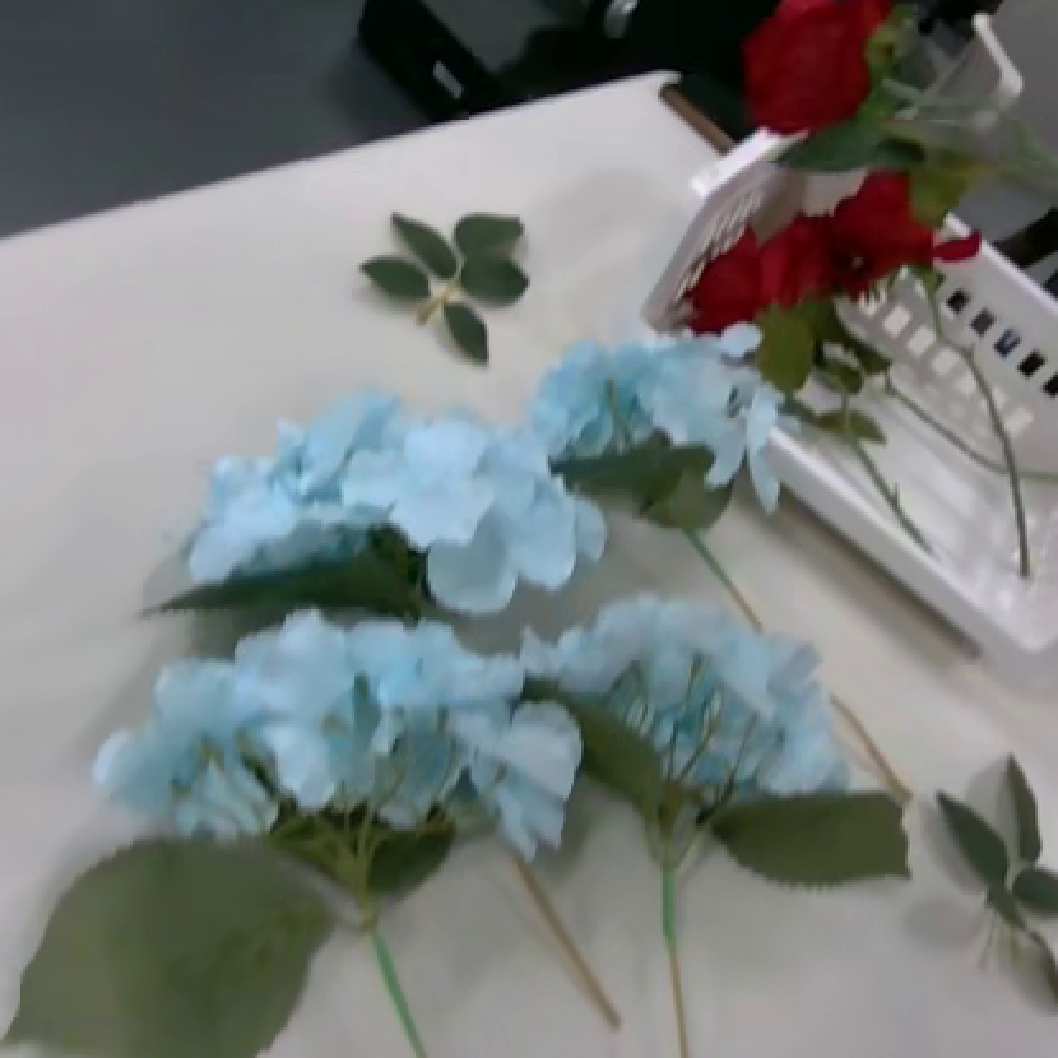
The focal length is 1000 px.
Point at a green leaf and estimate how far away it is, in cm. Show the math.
Pixel: (195, 962)
Opposite edges: (48, 922), (304, 982)
Apparent span = √((304 − 48)² + (982 − 922)²) = 263 px
Real span ≈ 9.0 cm
Distance from the camera = focal length × real span / apparent span = 1000 × 9.0 / 263 = 34.2 cm
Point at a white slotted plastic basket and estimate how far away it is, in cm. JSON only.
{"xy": [1056, 391], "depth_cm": 76.8}
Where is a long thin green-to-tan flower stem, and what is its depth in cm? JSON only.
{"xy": [381, 952], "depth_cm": 38.5}
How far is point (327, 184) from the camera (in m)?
0.626
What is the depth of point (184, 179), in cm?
167.2
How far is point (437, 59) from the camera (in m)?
2.011
